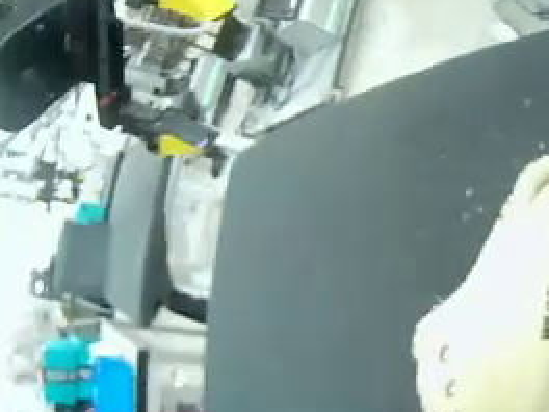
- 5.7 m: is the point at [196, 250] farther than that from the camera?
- no
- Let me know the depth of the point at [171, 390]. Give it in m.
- 1.28 m from the camera.
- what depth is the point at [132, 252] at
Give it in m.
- Close to 1.43 m.
